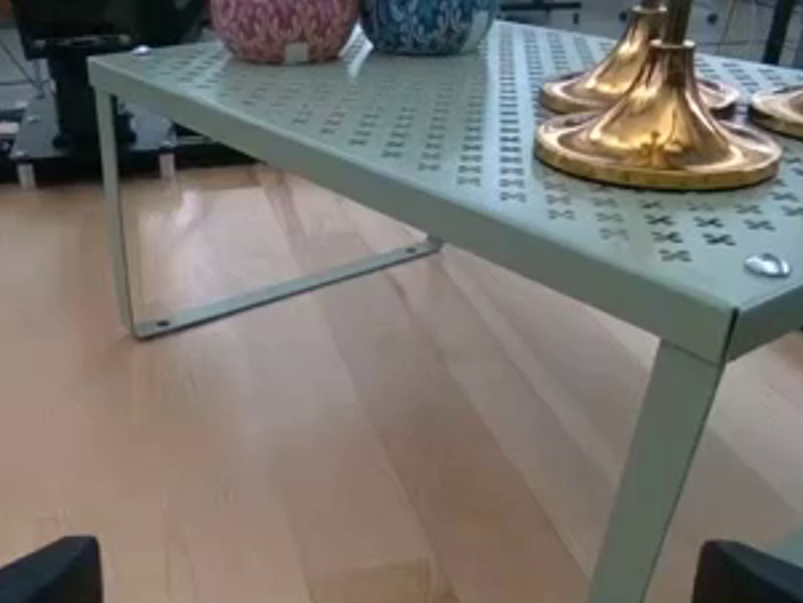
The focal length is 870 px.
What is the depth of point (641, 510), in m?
0.21
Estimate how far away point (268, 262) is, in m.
0.53
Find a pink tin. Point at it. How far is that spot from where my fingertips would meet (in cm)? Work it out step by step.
Where the fingertips would meet: pixel (412, 583), depth: about 10.9 cm
Pink tin: pixel (286, 9), depth: about 35.0 cm
Ahead = object depth - fingertip depth = 35.0 - 10.9 = 24.1 cm
Right of the fingertips: about -2.7 cm
Down from the fingertips: about -19.1 cm
Total distance = sqrt(ahead^2 + right^2 + down^2) = sqrt(24.1^2 + (-2.7)^2 + (-19.1)^2) = 30.9 cm
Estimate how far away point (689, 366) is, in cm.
18.3
